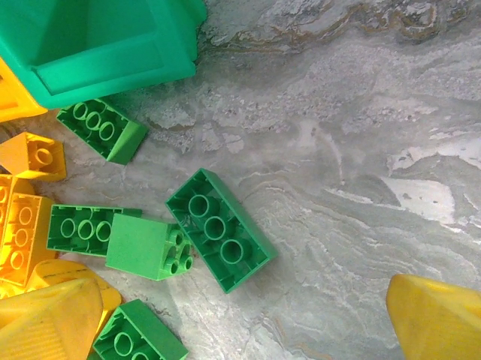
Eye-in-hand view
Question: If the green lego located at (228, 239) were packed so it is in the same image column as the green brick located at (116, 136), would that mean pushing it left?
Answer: yes

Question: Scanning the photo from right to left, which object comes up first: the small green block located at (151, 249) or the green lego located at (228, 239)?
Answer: the green lego

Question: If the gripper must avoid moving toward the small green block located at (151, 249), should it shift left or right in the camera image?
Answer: right

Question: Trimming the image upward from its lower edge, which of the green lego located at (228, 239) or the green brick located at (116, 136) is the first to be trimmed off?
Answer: the green lego

